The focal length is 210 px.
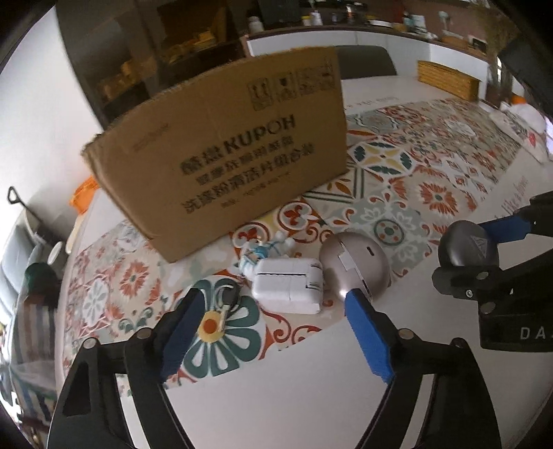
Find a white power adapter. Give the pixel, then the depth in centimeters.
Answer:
[289, 285], 12.6 centimeters

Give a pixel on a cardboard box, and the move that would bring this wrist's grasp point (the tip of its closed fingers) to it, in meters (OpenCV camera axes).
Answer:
[225,155], offset (-0.039, -0.098, 0.028)

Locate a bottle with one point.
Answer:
(38, 297)

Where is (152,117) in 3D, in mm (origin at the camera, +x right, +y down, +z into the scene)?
(-82, -80, 111)

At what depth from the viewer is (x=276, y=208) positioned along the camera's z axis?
0.761ft

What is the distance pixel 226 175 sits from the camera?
0.171 metres

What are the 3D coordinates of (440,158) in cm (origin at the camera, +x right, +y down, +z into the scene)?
(24.8, -11.4, 22.8)

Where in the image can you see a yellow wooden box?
(446, 79)

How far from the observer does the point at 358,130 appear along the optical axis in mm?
309

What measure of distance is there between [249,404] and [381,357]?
0.112 metres

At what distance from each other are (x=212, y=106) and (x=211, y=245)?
14.1 centimetres

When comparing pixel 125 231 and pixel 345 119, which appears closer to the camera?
pixel 345 119

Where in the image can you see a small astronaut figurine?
[264, 252]

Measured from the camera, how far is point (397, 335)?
0.217 ft

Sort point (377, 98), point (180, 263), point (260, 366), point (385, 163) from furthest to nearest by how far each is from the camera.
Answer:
point (377, 98) > point (385, 163) > point (180, 263) > point (260, 366)

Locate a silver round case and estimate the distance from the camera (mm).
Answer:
[356,268], 137 mm

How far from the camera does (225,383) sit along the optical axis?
0.131 metres

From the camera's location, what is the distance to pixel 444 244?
0.103 m

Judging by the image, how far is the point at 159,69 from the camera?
716 mm

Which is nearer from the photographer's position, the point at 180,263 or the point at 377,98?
the point at 180,263

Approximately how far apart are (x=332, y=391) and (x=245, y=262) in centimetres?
11.9

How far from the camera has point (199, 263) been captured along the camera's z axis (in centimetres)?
20.9

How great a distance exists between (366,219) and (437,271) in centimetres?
9.9
